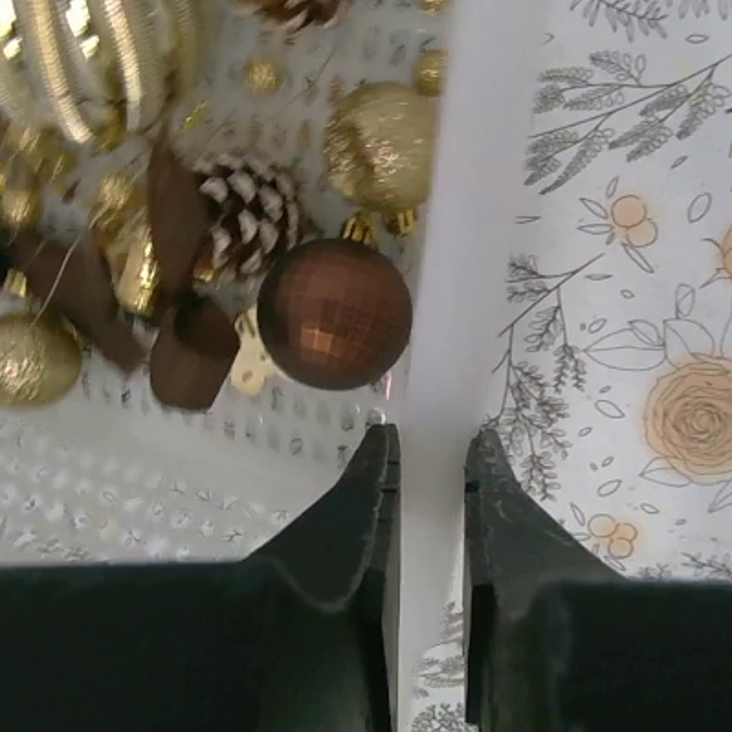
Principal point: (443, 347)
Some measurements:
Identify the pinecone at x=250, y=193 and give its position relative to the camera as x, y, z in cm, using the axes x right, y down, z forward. (-5.9, -4.7, 21.8)
